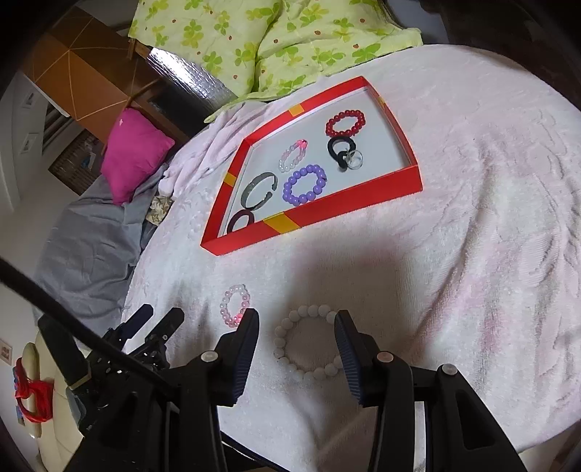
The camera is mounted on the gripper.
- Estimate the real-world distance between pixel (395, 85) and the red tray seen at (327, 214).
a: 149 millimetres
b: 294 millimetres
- b
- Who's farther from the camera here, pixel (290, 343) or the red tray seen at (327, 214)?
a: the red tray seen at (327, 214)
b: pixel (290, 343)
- a
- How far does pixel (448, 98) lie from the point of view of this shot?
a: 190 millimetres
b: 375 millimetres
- a
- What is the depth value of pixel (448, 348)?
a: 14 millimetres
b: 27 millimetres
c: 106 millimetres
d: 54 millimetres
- c
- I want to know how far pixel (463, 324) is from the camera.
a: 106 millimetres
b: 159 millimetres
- a
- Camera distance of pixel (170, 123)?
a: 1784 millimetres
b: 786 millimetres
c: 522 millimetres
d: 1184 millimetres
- b
